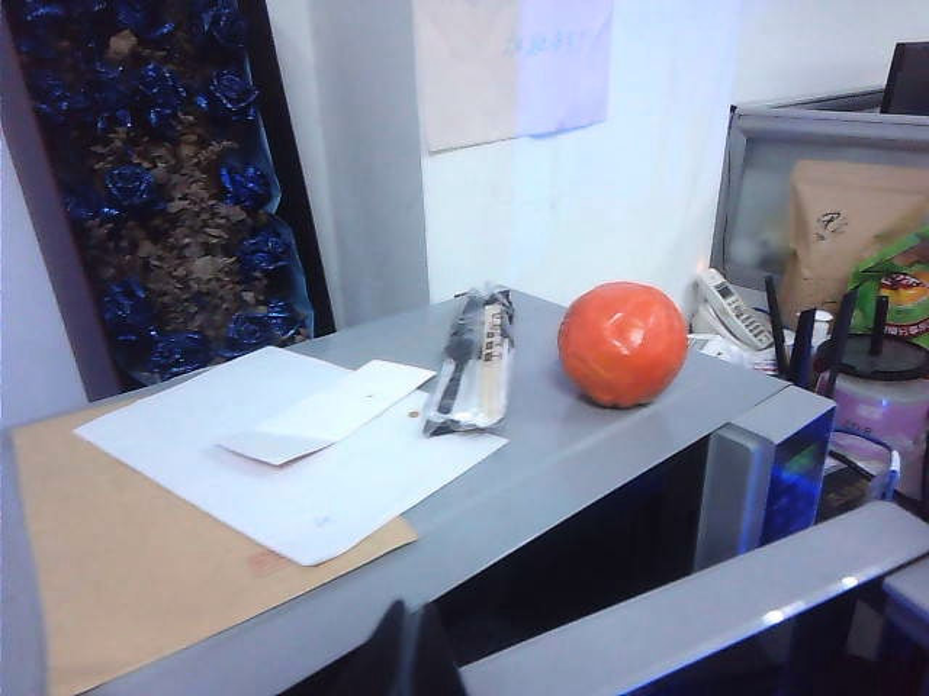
the brown card at <131, 582> lateral side relative to the gripper:
left
tool tip to the small round orange-red orange at <623, 342> (cm):
29.0
TCP advance needed to reach the brown card at <131, 582> (cm):
12.7
